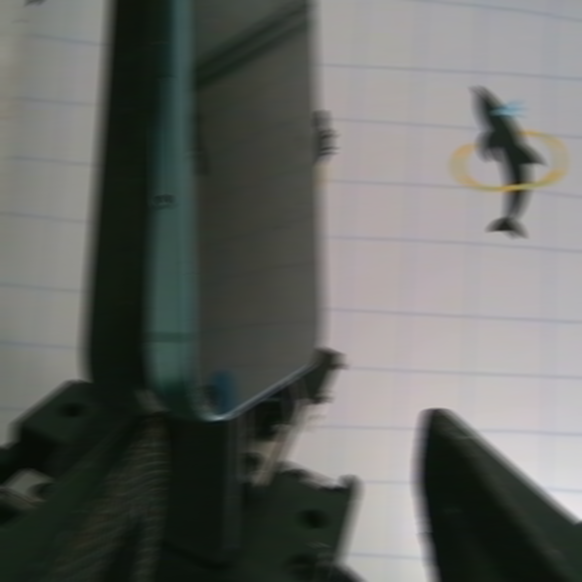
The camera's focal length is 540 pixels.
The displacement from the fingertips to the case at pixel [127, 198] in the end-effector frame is 29 millimetres to the left, 39 millimetres up and 18 millimetres forward.
